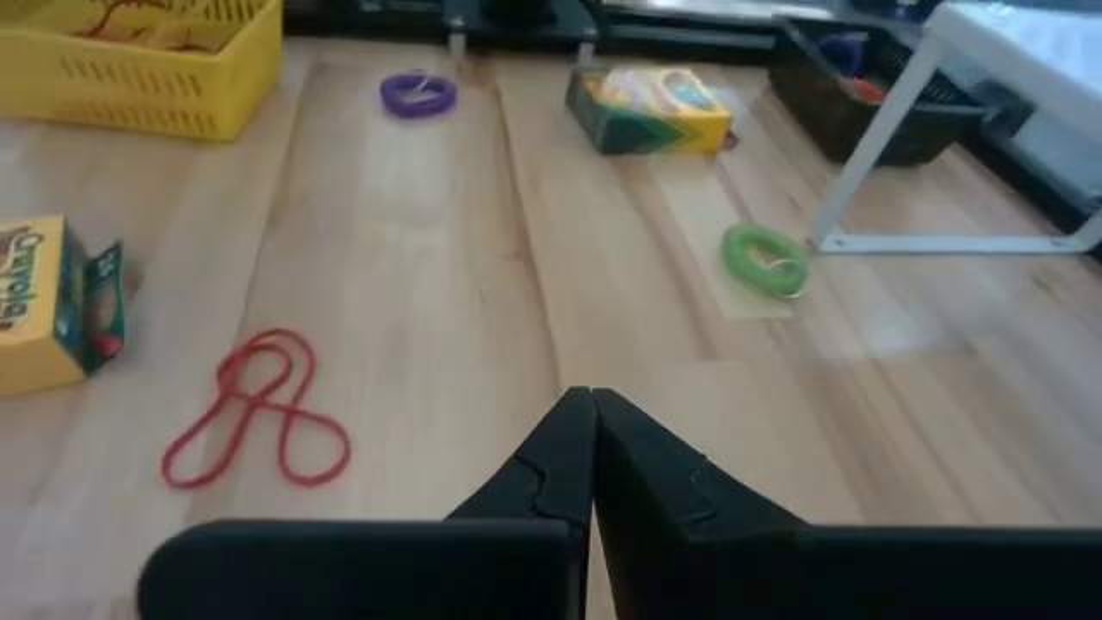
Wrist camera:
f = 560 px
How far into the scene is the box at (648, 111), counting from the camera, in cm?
It's 37.2 cm away.
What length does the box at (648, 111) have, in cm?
Somewhere around 10.8 cm.
